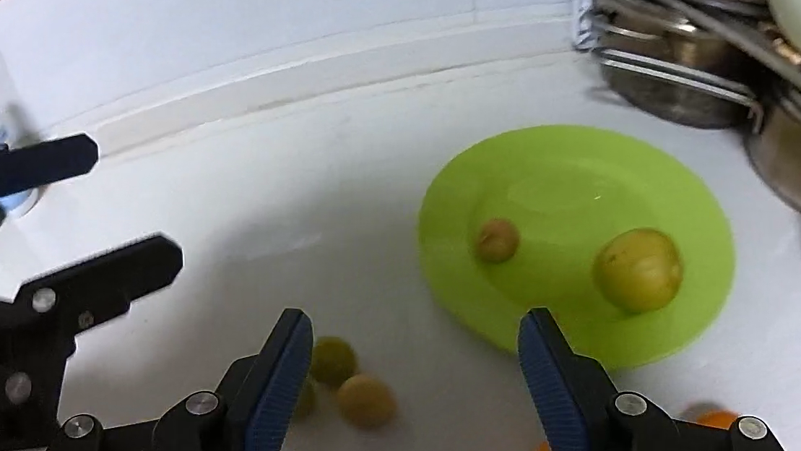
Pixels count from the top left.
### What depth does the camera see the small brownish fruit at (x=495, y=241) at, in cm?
roughly 26.8 cm

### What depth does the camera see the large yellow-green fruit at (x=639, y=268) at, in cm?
roughly 21.4 cm

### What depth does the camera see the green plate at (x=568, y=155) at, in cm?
roughly 34.6 cm

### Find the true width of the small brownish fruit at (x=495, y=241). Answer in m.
roughly 0.028 m

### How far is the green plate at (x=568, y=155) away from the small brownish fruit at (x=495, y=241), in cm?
roughly 12.4 cm

